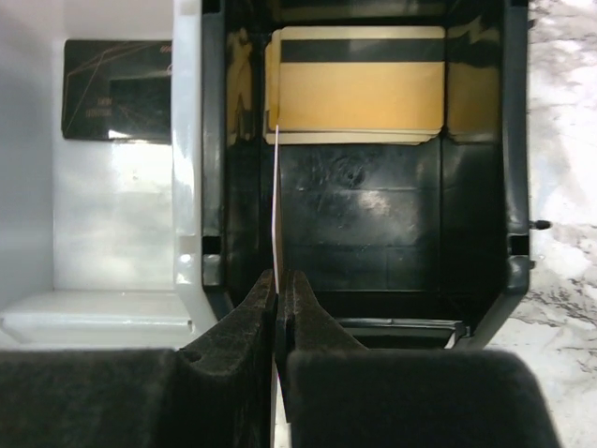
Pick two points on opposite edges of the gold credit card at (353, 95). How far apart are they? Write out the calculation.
Real size ≈ 6.0 cm
Opposite edges: (353, 26), (353, 142)
Apparent size = 142 − 26 = 116 px
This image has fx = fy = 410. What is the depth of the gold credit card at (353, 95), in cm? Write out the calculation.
Depth = focal length × real size / apparent size = 410 × 6.0 / 116 = 21.2 cm
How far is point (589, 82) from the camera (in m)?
0.218
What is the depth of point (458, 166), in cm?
19.1
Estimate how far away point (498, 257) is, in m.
0.150
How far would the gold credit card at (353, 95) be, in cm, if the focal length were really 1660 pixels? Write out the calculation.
Depth = focal length × real size / apparent size = 1660 × 6.0 / 116 = 85.9 cm
